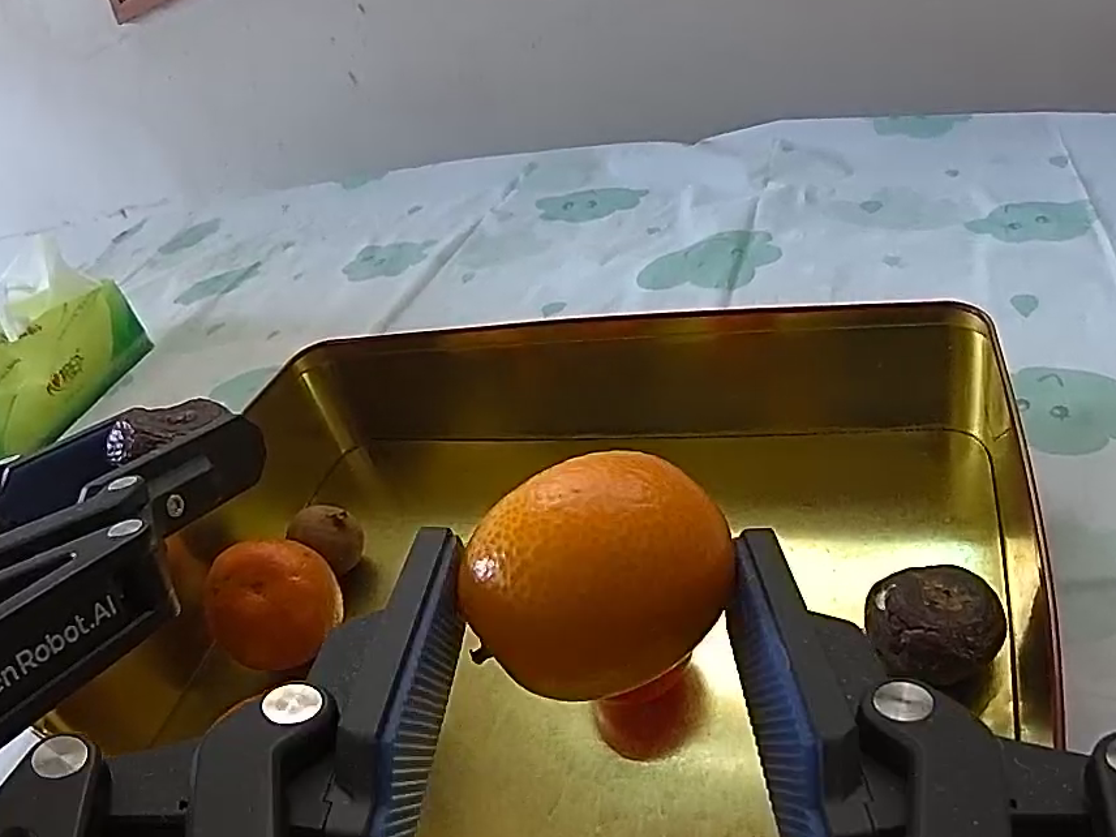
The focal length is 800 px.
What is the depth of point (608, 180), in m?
0.477
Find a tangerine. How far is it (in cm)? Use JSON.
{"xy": [274, 601], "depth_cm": 20.3}
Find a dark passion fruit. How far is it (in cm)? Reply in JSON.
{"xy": [935, 621], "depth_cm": 15.6}
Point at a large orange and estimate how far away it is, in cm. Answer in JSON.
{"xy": [596, 569], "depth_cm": 10.0}
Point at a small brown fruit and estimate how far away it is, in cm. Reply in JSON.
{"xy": [329, 536], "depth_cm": 23.7}
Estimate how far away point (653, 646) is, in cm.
10.0
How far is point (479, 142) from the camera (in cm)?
71.6
